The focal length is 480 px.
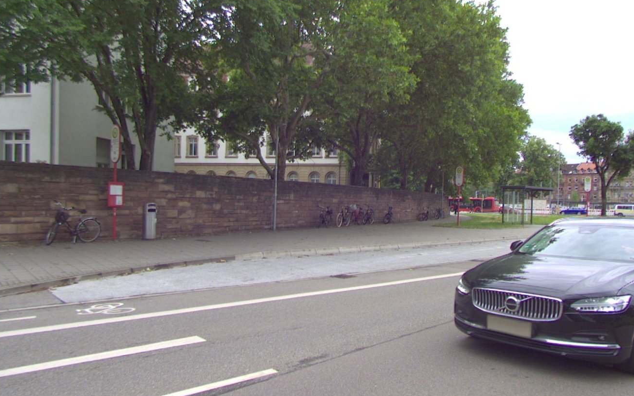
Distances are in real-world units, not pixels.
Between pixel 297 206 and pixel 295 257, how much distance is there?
9.05m

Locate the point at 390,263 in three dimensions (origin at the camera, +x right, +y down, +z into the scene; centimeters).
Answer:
(211, 180, 1376)

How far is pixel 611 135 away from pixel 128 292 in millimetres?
54954

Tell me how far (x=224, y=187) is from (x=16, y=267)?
9703mm

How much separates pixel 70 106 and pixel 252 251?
45.8 ft

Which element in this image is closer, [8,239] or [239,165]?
[8,239]

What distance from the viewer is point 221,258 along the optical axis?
1281cm

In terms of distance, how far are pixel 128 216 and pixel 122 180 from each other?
1.17 metres

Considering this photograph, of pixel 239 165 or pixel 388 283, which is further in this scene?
pixel 239 165

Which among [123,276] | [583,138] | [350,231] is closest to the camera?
[123,276]

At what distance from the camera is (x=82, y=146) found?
23.0m

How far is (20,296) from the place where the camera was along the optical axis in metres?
7.92

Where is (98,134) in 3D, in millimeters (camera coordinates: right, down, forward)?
(-11038, -3072, 24259)

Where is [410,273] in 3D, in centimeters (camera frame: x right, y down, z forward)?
(225, 176, 1164)

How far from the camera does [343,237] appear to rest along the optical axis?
18.9 meters

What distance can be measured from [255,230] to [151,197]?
5.13 m

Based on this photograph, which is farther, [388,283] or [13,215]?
[13,215]

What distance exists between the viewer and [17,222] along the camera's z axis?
1326 centimetres

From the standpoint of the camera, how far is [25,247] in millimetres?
12875

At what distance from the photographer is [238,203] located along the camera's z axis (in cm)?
1972

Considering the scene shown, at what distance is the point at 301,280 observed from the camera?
1051 cm

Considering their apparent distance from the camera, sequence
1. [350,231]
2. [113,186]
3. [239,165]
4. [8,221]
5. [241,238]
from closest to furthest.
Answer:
[8,221], [113,186], [241,238], [350,231], [239,165]

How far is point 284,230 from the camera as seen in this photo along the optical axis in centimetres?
2078
